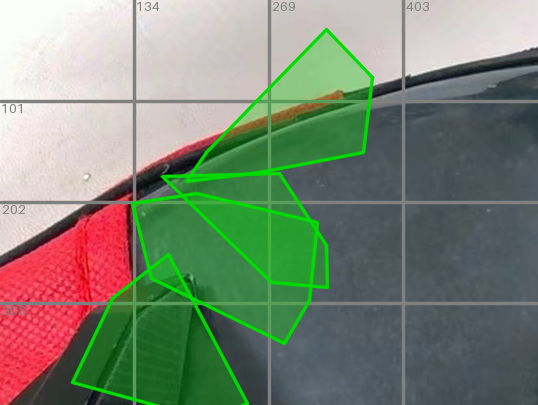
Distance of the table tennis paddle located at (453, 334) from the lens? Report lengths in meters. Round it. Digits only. 0.10
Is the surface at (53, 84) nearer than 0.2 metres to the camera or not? yes
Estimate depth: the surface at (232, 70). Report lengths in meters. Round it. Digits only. 0.15
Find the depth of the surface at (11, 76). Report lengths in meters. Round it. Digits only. 0.16
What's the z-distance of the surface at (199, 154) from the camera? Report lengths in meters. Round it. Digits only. 0.12
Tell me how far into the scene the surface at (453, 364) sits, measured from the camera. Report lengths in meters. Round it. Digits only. 0.10
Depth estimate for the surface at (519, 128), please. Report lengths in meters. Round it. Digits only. 0.12
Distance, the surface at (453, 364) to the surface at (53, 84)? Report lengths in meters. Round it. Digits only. 0.12
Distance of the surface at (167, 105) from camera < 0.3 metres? yes
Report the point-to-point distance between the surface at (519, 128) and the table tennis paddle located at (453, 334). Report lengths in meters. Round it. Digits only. 0.05
